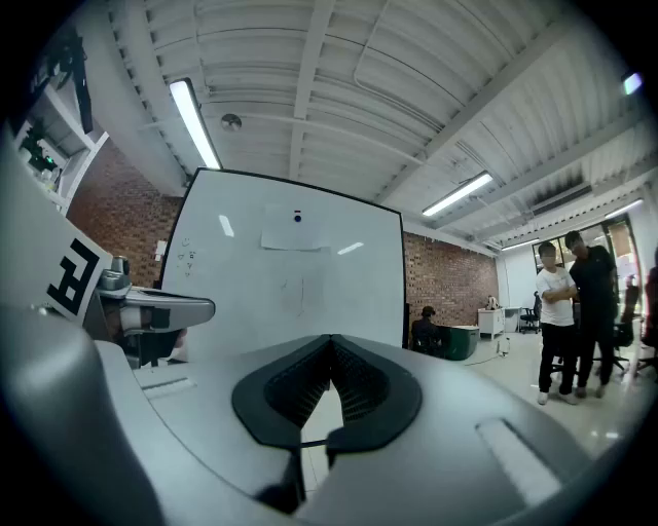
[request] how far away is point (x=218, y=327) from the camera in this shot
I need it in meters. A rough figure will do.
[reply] 0.5 meters
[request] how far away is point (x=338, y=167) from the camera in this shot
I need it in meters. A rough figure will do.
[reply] 2.1 meters
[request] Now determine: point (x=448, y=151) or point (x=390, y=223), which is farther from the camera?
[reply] Point (x=448, y=151)
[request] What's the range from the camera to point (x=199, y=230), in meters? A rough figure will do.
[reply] 0.5 meters
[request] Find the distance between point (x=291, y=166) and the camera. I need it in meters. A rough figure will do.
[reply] 2.0 meters
